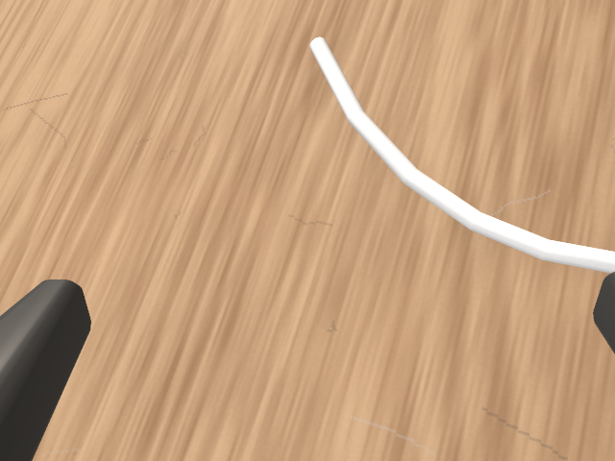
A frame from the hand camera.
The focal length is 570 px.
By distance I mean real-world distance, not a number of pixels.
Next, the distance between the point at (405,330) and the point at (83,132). 0.105m
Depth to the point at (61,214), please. 0.151m
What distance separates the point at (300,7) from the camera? 0.160m
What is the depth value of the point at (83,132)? 0.160m
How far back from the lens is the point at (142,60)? 0.165m
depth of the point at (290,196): 0.138m
